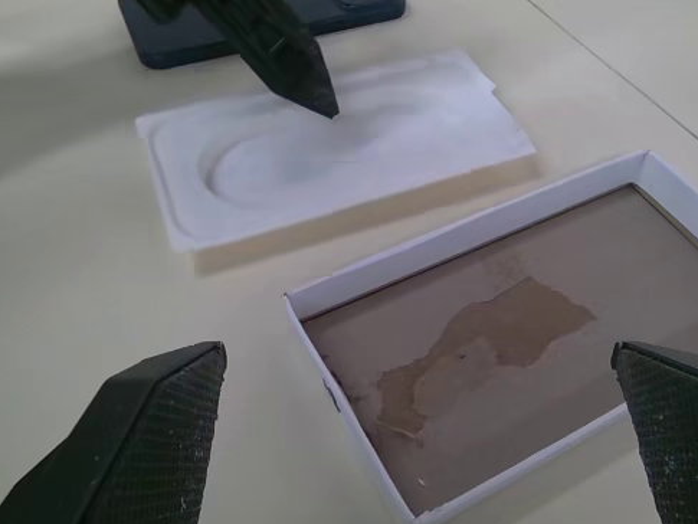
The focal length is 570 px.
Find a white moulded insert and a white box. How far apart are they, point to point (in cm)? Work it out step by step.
White moulded insert: pixel (336, 143), depth ≈ 28.1 cm
White box: pixel (536, 353), depth ≈ 21.7 cm
Gap across the image ≈ 12.9 cm
Depth gap = 28.1 − 21.7 = 6.4 cm
Total distance = √(gap across the image² + depth gap²) = √(12.9² + 6.4²) = 14.4 cm
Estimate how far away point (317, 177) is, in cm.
26.8
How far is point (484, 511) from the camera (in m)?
0.18
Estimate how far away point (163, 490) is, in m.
0.07
